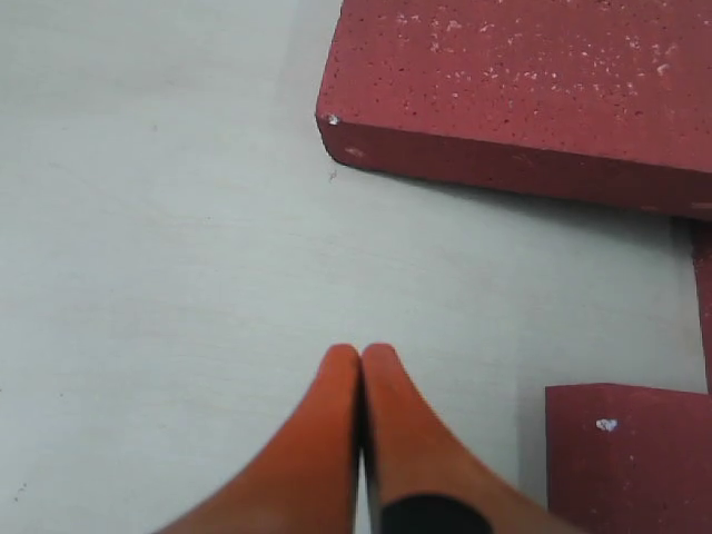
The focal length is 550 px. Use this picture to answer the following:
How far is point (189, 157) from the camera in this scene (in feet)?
0.911

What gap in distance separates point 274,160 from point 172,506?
16.8 centimetres

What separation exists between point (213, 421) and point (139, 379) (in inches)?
1.45

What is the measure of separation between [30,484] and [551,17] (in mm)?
311

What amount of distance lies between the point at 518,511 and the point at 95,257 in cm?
23.5

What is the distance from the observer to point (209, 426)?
24.5 cm

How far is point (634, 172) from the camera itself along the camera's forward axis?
9.97 inches

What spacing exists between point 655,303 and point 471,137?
17.7cm

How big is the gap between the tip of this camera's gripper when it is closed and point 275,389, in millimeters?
148

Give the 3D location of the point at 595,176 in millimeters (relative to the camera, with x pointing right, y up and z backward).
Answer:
(114, 31, -261)

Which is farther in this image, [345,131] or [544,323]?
[544,323]

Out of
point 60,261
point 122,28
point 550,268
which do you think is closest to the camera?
point 60,261

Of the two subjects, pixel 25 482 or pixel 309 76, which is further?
pixel 309 76

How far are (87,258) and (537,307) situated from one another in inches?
9.25

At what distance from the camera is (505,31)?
0.884ft

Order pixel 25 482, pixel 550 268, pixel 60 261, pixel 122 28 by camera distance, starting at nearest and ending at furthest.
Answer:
pixel 25 482, pixel 60 261, pixel 122 28, pixel 550 268

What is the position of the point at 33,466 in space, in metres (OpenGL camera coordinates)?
(-0.128, -0.090, -0.221)

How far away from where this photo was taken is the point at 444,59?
0.264 meters

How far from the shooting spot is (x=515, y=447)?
28.3cm

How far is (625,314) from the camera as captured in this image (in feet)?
1.074

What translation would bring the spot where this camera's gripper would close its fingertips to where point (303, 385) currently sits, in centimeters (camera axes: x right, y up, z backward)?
(-2.6, -3.7, -14.2)

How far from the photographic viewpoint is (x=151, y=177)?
269 millimetres

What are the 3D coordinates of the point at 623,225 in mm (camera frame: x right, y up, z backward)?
(169, 10, -346)

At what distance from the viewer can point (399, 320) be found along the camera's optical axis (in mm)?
285

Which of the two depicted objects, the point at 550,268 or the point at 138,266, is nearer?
the point at 138,266

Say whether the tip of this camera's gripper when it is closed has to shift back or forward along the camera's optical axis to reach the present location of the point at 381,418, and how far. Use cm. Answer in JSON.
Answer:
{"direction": "back", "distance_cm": 3.5}

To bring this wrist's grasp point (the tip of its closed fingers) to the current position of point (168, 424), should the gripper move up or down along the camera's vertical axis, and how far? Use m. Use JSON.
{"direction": "down", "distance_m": 0.048}
